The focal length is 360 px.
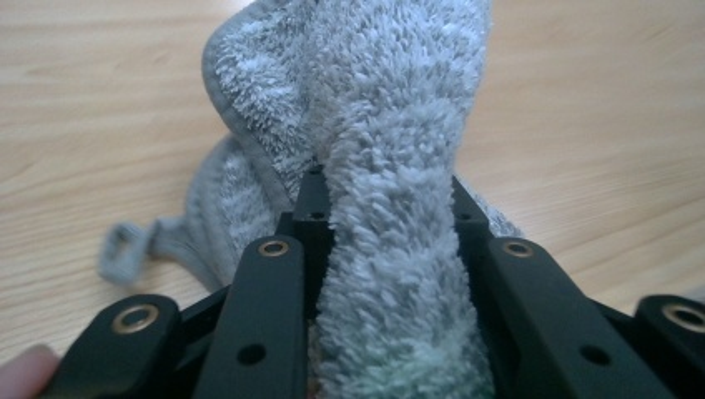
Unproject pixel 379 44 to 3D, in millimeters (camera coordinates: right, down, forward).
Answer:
(6, -37, 85)

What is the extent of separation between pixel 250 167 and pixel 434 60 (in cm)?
7.5

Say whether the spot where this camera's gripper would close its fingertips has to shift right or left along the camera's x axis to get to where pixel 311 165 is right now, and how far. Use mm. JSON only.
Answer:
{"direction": "left", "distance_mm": 22}

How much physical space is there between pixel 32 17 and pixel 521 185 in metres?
0.29

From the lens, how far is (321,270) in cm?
8.1

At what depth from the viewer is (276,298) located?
0.201 feet

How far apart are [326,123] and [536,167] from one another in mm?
156

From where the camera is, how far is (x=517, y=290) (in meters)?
0.06

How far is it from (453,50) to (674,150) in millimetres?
226

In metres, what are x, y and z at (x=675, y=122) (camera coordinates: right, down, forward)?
(0.218, -0.053, 0.242)

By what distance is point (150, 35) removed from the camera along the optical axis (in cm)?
21.0

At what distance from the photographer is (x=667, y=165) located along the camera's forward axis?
217mm

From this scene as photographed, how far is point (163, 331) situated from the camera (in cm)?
5.6

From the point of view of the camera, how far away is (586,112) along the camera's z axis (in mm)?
233

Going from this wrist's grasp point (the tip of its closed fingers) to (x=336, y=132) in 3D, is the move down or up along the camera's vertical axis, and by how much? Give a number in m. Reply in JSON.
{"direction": "up", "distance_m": 0.023}

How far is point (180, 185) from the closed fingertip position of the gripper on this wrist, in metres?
0.10

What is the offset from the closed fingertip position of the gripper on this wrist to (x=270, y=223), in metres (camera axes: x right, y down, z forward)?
(-0.038, 0.001, 0.010)

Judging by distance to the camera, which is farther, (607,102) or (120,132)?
(607,102)

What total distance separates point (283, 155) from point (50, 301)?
102 millimetres

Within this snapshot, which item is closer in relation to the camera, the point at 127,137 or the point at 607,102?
the point at 127,137

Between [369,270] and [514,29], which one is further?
[514,29]

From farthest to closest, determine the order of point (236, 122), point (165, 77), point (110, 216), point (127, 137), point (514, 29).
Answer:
point (514, 29), point (165, 77), point (127, 137), point (110, 216), point (236, 122)

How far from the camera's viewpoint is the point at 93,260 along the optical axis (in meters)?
0.14

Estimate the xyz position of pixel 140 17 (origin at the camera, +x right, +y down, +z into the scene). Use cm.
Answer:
(-12.9, -11.1, 21.8)

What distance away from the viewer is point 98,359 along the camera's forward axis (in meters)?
0.05

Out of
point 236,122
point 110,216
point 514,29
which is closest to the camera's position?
point 236,122

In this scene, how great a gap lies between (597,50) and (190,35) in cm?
29.5
